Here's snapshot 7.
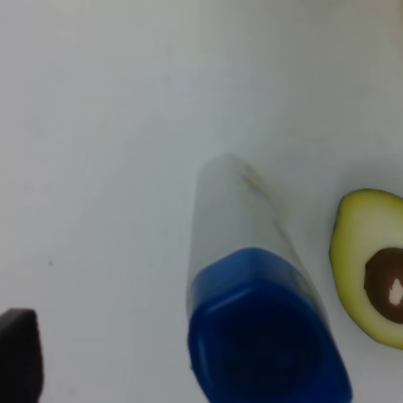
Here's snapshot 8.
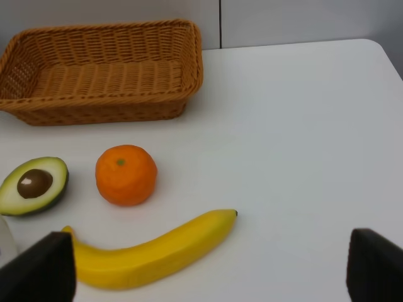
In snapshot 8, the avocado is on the left.
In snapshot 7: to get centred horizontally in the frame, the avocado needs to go left.
